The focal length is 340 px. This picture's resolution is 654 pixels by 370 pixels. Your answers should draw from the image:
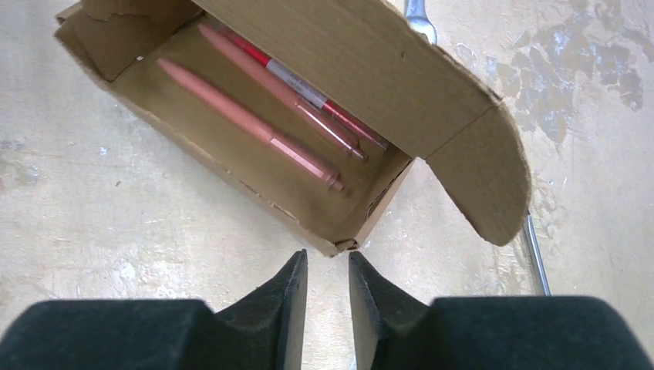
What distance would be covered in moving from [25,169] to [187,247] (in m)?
0.115

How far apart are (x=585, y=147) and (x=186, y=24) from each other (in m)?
0.311

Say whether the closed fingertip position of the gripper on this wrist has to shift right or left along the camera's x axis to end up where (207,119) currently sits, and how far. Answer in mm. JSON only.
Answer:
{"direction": "left", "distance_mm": 70}

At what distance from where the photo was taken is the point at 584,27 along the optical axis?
0.944 ft

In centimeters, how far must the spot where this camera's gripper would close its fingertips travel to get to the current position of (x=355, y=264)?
2.2

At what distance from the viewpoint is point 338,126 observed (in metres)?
0.202

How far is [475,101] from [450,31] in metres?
0.221

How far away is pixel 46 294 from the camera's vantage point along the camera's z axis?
8.12 inches

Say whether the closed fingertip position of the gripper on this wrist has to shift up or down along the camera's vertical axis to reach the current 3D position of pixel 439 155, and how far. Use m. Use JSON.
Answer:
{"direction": "up", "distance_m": 0.037}

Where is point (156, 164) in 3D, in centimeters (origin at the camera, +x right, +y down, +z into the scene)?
(-11.9, -1.7, 22.6)

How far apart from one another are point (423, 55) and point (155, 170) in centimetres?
20.1

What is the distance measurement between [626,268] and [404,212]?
186 millimetres

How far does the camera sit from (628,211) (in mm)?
268

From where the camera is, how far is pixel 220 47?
0.660 feet

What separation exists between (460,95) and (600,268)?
260 millimetres

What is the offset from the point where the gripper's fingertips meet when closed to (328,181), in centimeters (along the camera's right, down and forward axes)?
(-0.1, -3.1, 4.3)

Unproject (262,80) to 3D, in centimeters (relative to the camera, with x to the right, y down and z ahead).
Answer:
(-4.2, -6.5, 20.1)

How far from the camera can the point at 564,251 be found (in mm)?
256

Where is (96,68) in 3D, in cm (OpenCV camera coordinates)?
(-12.3, -6.3, 17.1)

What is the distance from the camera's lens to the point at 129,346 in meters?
0.032

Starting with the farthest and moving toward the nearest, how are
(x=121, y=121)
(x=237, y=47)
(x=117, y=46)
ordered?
1. (x=121, y=121)
2. (x=237, y=47)
3. (x=117, y=46)

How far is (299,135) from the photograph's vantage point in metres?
0.198

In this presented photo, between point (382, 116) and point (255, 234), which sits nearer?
point (382, 116)

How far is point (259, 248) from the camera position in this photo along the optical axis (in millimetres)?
227

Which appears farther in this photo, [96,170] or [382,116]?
[96,170]

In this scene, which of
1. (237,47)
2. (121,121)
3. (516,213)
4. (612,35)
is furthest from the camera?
(612,35)

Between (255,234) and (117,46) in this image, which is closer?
(117,46)
